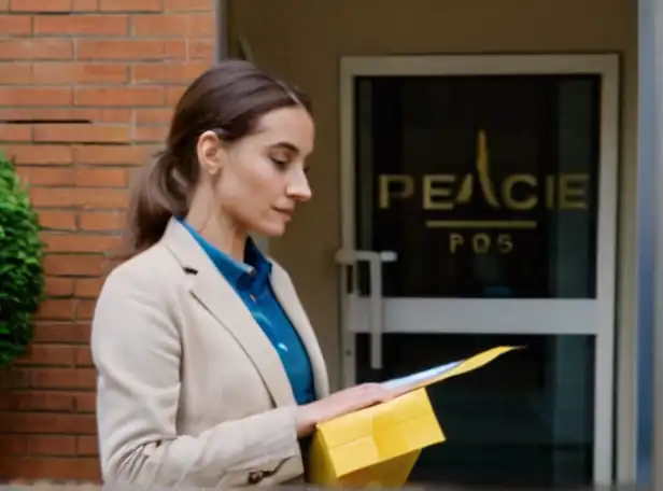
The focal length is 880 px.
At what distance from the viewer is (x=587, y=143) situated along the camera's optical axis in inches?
150

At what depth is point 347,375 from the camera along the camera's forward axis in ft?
12.6

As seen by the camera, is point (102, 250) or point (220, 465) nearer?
point (220, 465)

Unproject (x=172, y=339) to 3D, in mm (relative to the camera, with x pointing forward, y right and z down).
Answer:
(1346, -243, 144)

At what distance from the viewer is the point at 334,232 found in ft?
12.5

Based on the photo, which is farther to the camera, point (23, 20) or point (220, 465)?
point (23, 20)

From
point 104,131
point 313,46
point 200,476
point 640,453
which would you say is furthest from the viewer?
point 313,46

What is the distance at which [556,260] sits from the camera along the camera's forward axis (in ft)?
12.7

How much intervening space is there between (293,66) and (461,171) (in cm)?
86

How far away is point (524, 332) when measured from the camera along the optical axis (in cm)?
388

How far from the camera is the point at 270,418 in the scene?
1.36 m

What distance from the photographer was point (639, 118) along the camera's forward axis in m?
1.98

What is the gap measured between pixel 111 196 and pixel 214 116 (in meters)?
1.36

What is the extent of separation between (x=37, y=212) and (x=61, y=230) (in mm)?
93

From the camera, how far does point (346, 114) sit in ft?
12.4

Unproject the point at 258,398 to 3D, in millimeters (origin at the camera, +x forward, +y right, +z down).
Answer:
(1389, -115, 242)

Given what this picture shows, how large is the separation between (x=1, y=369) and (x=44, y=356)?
0.47 ft

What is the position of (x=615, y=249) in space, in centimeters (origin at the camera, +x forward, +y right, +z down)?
(381, 123, 2)

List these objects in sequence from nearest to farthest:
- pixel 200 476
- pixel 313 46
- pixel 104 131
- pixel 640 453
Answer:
1. pixel 200 476
2. pixel 640 453
3. pixel 104 131
4. pixel 313 46

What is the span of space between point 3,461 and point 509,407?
2.18 metres

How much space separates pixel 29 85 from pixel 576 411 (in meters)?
2.69

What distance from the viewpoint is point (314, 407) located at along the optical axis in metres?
1.37

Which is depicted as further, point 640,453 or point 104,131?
point 104,131
